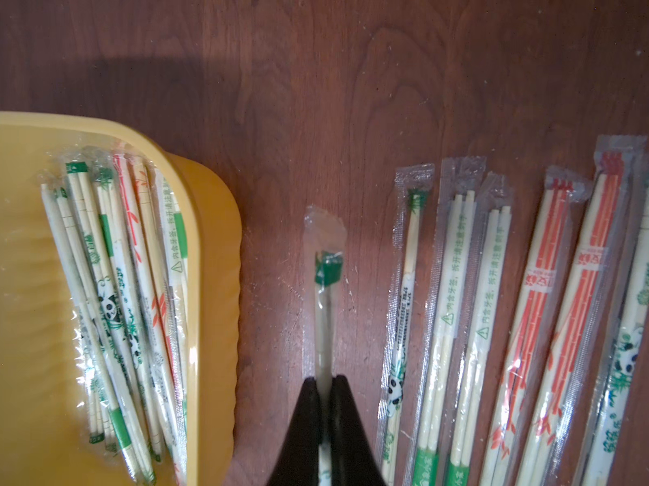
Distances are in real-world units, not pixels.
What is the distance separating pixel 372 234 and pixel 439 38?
0.10m

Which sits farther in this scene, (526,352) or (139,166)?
(139,166)

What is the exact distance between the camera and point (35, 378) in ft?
0.65

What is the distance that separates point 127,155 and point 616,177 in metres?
0.27

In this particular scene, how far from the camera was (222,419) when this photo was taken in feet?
0.54

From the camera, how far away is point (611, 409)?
0.471ft

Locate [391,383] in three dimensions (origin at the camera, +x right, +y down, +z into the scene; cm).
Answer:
(4.2, 8.1, 16.8)

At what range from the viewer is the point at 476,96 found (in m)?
0.14

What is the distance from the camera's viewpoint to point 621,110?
130mm

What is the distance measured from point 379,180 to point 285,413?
0.16 metres

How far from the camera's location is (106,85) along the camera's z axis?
182 mm

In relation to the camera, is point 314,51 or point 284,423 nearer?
point 314,51

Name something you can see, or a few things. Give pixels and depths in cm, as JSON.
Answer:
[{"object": "yellow tray", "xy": [222, 252], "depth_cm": 14.1}]

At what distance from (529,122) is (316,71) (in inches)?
4.65

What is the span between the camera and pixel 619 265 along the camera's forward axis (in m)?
0.13

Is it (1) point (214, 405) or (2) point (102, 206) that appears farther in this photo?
(2) point (102, 206)

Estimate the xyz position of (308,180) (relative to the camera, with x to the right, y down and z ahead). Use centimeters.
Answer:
(-0.9, -3.6, 16.6)

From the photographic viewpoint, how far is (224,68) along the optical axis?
16.6cm
